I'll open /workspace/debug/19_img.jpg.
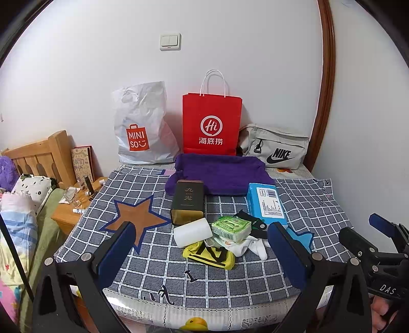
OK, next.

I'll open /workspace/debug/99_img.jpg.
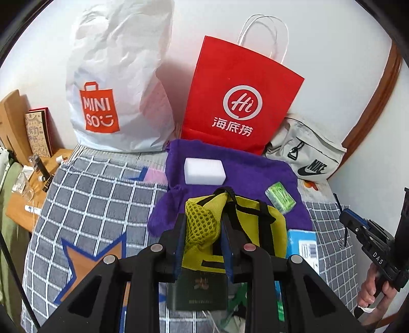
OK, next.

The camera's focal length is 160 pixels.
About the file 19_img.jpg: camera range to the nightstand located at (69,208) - 56.6 centimetres
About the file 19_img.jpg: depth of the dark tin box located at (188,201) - 37.5 centimetres
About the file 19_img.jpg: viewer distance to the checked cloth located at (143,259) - 29.8 centimetres
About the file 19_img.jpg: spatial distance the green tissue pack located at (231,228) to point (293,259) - 24.6 centimetres
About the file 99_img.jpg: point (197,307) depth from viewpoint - 14.3 centimetres
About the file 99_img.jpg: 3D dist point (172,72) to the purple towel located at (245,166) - 31.4 centimetres
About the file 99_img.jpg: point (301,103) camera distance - 39.8 centimetres
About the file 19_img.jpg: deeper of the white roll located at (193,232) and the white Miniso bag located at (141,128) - The white Miniso bag
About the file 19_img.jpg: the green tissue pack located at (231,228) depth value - 30.8 centimetres
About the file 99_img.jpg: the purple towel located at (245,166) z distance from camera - 40.0 centimetres
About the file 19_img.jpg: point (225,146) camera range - 63.7 centimetres
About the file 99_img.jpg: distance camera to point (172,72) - 33.1 centimetres
